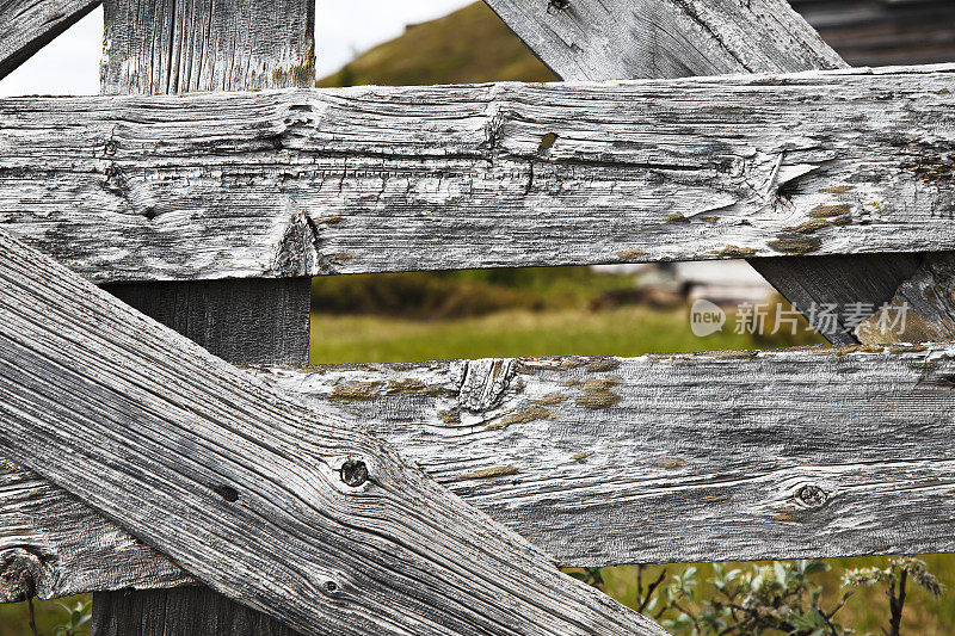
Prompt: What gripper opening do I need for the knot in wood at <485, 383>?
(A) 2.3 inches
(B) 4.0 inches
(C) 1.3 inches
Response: C

